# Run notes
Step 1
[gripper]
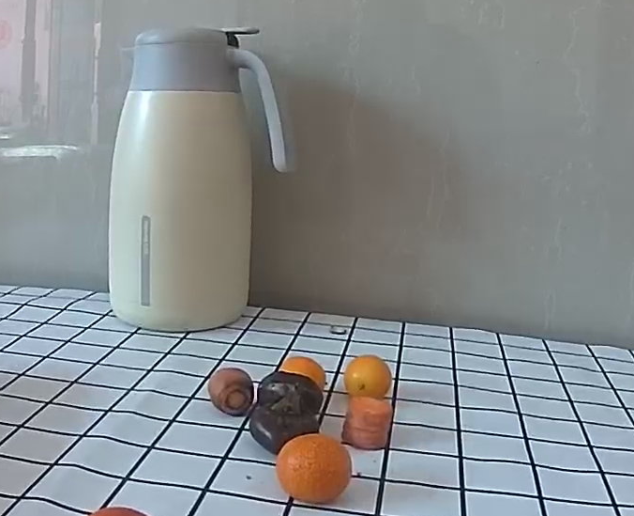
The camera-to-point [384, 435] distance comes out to 16.9 inches.
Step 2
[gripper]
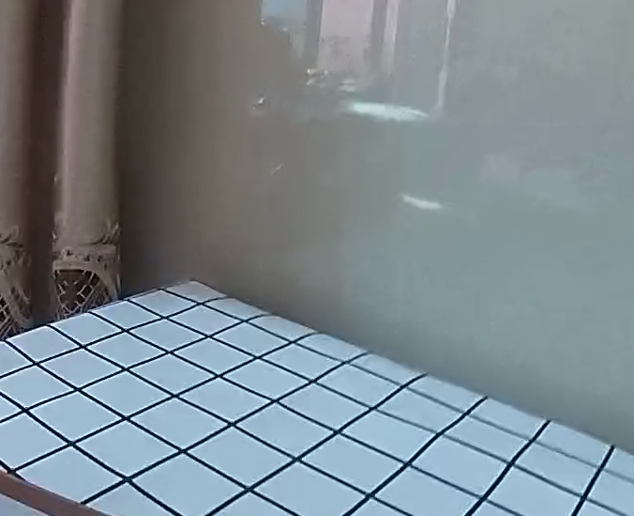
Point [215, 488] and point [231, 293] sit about 11.9 inches from each other.
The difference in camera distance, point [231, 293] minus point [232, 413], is 8.5 inches.
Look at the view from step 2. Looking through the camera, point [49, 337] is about 18.8 inches away.
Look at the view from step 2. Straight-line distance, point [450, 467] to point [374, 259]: 7.8 inches.
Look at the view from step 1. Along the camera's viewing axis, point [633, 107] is 25.6 inches out.
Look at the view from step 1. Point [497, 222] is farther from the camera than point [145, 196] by 3.6 inches.
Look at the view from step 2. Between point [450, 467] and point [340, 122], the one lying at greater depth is point [340, 122].
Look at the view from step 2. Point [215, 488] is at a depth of 13.1 inches.
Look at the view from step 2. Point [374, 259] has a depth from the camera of 21.0 inches.
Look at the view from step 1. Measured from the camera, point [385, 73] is 27.0 inches away.
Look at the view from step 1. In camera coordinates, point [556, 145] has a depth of 26.4 inches.
